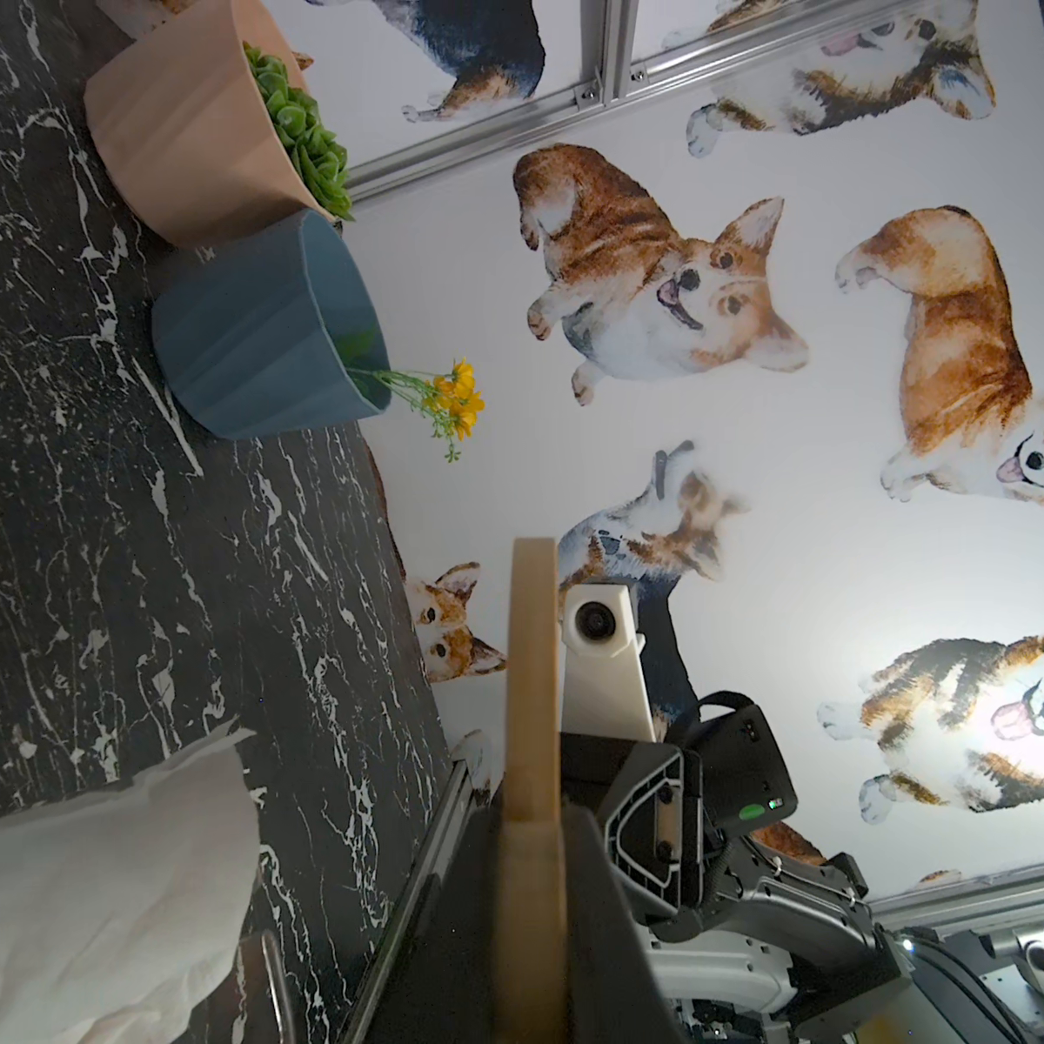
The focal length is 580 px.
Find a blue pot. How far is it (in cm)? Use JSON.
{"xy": [253, 320], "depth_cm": 36.1}
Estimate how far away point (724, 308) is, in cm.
75.1
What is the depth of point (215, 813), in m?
0.18
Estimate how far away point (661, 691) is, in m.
0.78
